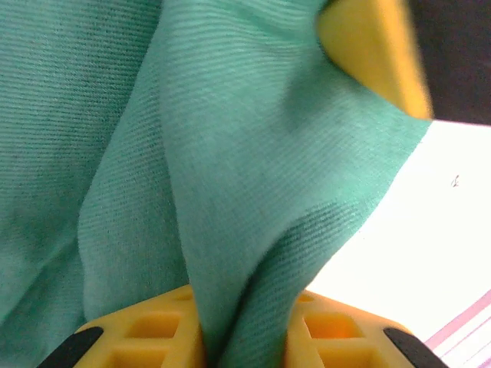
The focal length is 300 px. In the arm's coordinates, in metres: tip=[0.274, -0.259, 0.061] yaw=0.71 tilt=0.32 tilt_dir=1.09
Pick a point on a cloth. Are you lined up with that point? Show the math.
Cloth: pixel (186, 142)
Going straight down, the gripper lands at: (215, 238)
Gap right in the picture ≈ -0.016 m
Gap up in the picture ≈ 0.049 m
Picture right, in the arm's axes = (cos(yaw), sin(yaw)) = (cos(0.71), sin(0.71)) = (0.758, 0.652)
Picture up, in the arm's axes = (-sin(yaw), cos(yaw)) = (-0.652, 0.758)
Move = gap right × picture right + gap up × picture up = -0.016 × (0.758, 0.652) + 0.049 × (-0.652, 0.758) = (-0.044, 0.027) m
New position = tip + move = (0.274, -0.259) + (-0.044, 0.027) = (0.230, -0.232) m
Distance to move = √((-0.044)² + 0.027²) = 0.052 m
Lined up (within 0.02 m)? 0.052 ≥ 0.02, so no
